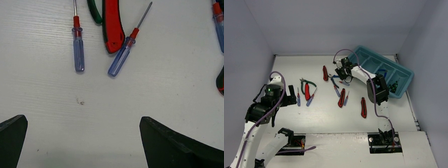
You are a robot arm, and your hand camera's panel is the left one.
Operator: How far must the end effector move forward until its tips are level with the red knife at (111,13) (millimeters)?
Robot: About 265 millimeters
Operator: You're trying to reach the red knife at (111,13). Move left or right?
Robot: Right
